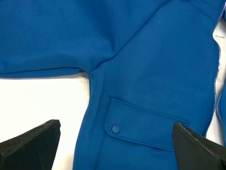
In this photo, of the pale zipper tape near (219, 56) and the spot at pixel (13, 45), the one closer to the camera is the spot at pixel (13, 45).
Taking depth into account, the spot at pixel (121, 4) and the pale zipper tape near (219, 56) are 238 millimeters apart.
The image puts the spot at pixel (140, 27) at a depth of 414 millimeters.
